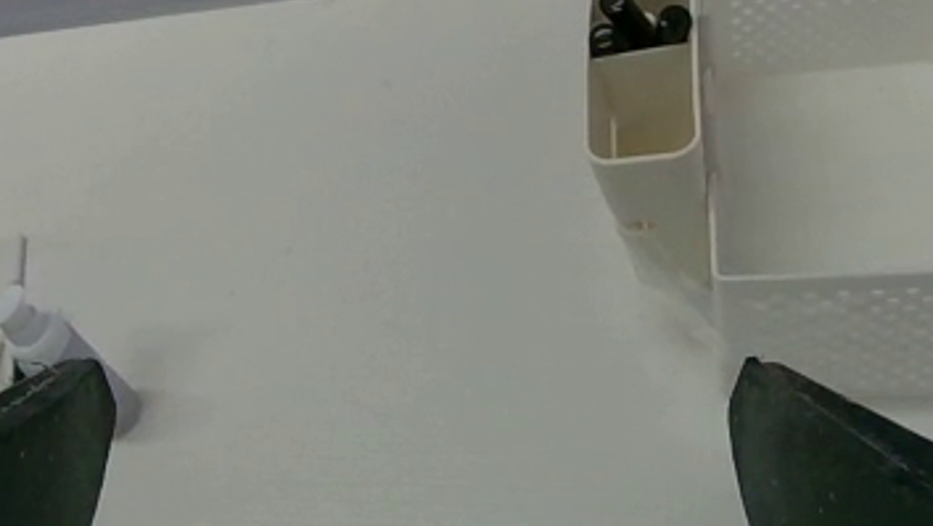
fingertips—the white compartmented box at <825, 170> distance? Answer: approximately 430 mm
